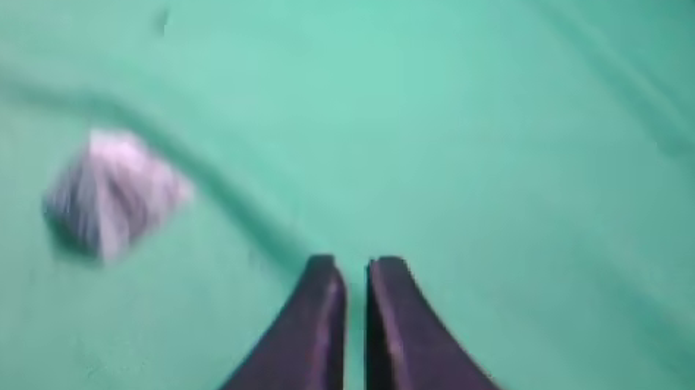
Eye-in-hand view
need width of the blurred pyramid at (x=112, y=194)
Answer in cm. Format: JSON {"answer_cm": 5.7}
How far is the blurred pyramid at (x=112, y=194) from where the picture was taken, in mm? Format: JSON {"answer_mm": 371}
